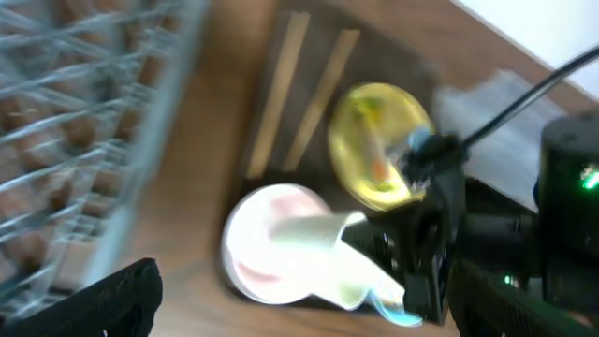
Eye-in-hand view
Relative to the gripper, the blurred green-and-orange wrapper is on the right.
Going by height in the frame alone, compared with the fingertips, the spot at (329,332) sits lower.
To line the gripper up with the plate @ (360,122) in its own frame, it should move 8 centimeters to the right and 6 centimeters down.
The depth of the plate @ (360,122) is 43 centimeters.
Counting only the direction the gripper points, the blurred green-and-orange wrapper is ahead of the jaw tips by 32 centimeters.
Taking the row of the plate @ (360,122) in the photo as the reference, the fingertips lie below it.
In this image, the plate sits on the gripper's right.
